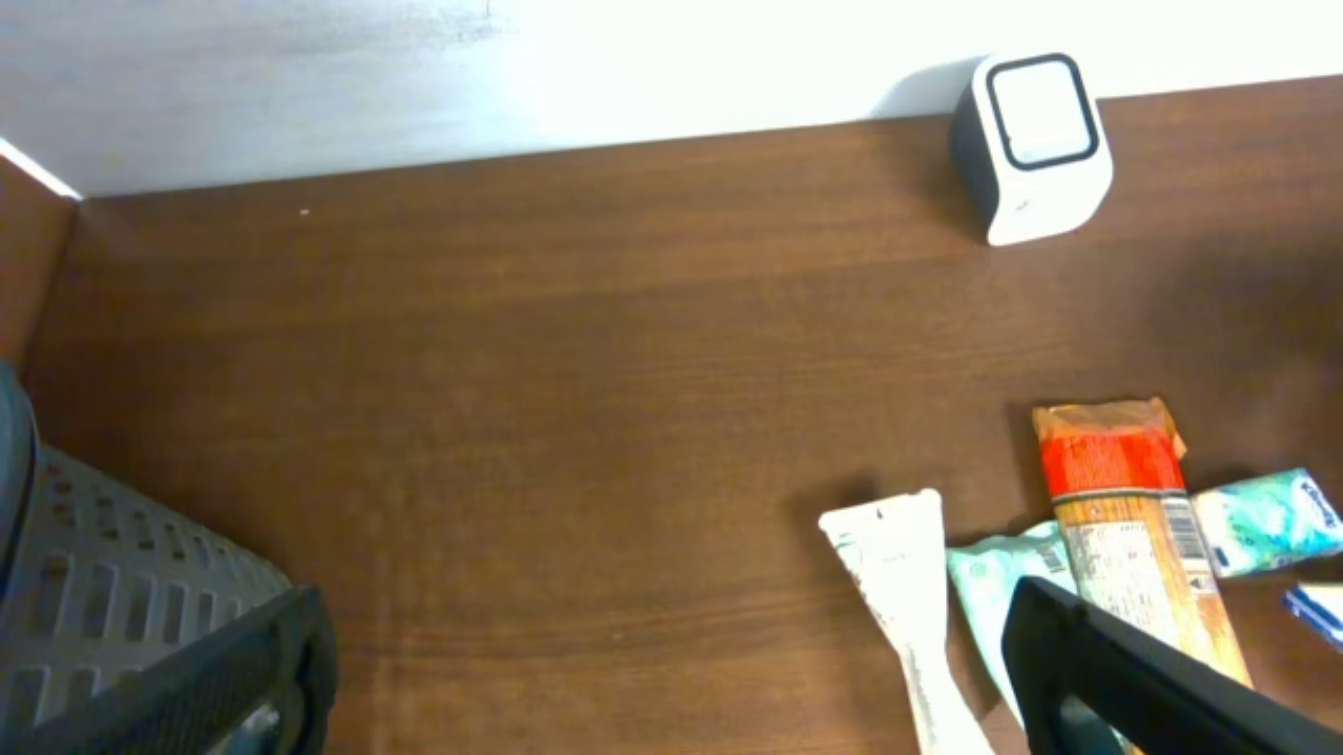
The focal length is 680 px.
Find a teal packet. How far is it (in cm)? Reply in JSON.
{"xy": [1270, 525], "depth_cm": 41.8}
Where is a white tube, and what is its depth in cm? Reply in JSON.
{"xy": [884, 533], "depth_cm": 43.4}
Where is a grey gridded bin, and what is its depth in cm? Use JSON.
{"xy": [122, 579], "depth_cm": 27.4}
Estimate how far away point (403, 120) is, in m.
0.575
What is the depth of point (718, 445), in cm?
49.5
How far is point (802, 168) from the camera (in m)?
0.592
